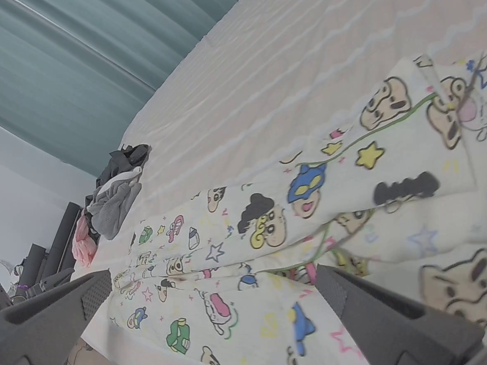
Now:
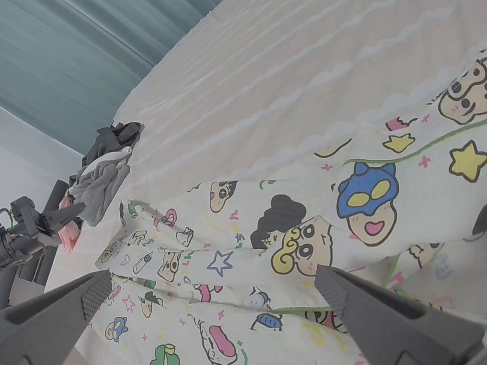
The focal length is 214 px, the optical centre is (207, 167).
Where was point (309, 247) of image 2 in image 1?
[272, 227]
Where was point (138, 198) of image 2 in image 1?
[150, 210]
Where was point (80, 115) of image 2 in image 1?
[88, 139]
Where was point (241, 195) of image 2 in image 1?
[228, 197]
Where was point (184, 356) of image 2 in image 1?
[193, 324]
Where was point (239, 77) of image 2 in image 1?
[229, 102]
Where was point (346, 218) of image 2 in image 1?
[292, 202]
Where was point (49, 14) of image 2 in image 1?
[54, 45]
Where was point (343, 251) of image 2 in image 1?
[292, 225]
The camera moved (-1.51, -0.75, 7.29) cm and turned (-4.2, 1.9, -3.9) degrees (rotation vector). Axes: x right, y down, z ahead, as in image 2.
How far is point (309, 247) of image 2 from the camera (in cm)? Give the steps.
In image 1: (272, 227)
Lens distortion: too large to triangulate
Estimated depth ≈ 12.4 cm
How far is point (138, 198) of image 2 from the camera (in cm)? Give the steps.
In image 1: (150, 210)
Lens distortion: small
Corrected for the turn = (150, 210) rotated by (4.2, -1.9, 3.9) degrees = (141, 190)
Parallax in y = 190 - 198 = -8 px, too small to triangulate
Estimated depth ≈ 42.8 cm
